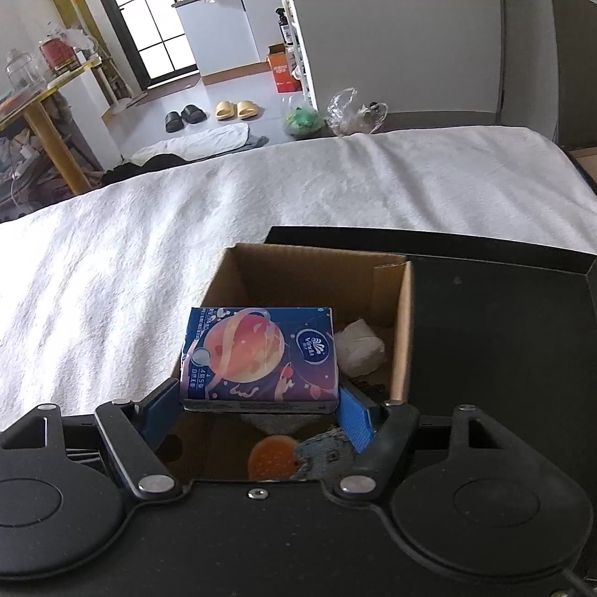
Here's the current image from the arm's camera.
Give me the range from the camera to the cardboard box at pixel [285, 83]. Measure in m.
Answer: Roughly 1.67 metres from the viewpoint.
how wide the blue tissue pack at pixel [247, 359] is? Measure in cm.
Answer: The blue tissue pack at pixel [247, 359]: about 4 centimetres.
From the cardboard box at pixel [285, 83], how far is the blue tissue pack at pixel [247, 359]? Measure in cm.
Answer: Around 201 centimetres, point to point.
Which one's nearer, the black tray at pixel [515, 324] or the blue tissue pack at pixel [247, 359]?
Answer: The blue tissue pack.
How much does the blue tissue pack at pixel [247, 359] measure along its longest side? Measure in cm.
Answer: I'd put the blue tissue pack at pixel [247, 359] at 6 centimetres.
